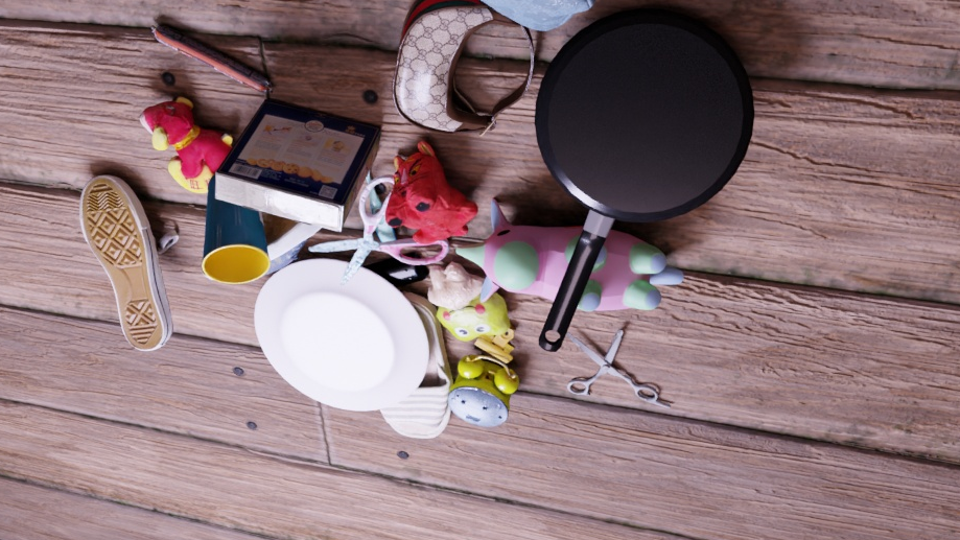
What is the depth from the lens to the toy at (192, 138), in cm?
114.6
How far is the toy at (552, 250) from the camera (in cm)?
106.0
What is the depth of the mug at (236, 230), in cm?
112.8
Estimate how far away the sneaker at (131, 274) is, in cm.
128.2
